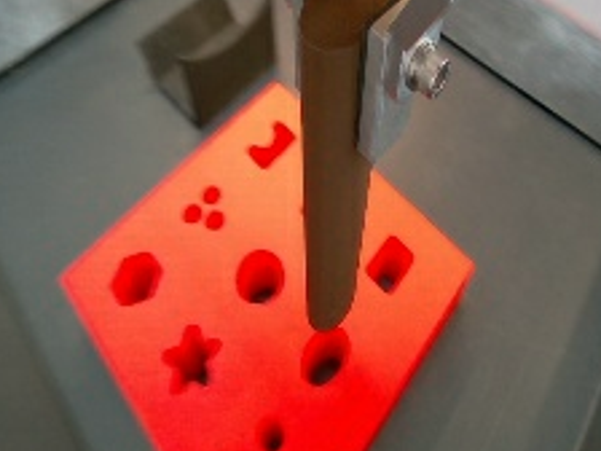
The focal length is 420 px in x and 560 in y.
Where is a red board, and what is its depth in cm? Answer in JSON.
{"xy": [191, 302], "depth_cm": 30.8}
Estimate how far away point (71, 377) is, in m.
0.334
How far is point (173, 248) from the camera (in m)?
0.329
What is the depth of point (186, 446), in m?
0.262
